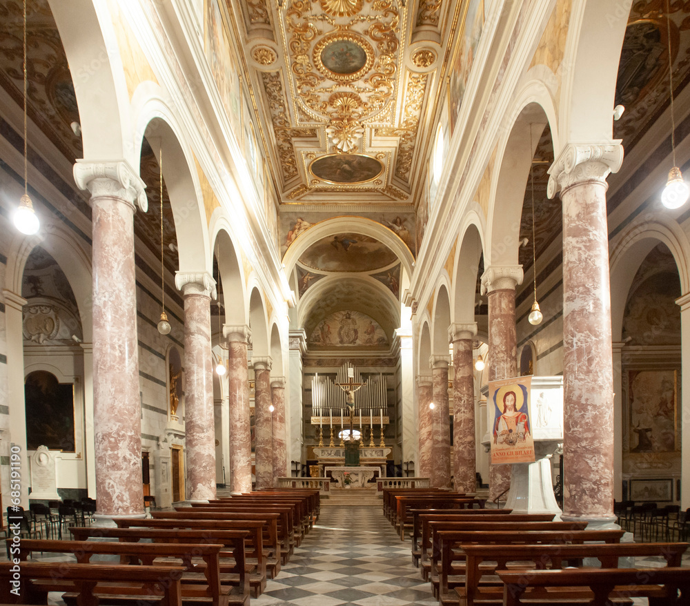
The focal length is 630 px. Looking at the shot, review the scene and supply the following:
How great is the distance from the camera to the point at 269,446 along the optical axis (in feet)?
62.2

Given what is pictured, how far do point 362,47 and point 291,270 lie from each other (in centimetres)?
1091

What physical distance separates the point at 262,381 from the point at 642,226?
11.2 m

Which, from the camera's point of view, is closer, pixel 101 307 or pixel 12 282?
pixel 101 307

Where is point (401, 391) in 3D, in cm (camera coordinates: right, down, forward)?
(238, 370, 2616)

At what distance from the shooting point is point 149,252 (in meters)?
18.0

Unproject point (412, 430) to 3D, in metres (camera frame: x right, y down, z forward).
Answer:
(2.72, 5.10, 25.06)

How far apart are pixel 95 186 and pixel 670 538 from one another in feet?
36.3

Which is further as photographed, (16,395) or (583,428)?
(16,395)

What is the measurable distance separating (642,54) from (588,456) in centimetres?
727

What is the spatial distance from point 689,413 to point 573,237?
5.87 meters

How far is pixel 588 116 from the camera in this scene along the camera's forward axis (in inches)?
262

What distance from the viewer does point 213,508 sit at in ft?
29.0

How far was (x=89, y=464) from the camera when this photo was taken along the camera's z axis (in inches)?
595

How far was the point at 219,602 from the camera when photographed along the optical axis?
201 inches

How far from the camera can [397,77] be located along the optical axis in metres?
15.5

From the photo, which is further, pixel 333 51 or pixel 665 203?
pixel 333 51

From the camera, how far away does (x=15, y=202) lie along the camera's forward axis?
11164 millimetres

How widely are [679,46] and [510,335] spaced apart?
5.26 m

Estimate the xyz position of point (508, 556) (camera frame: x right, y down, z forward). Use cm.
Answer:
(119, 186, 458)

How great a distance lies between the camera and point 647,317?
16.2 metres

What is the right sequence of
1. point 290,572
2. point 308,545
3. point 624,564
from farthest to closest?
point 308,545 > point 290,572 > point 624,564

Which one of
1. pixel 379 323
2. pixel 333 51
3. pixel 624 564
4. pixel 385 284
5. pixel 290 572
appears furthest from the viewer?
pixel 379 323
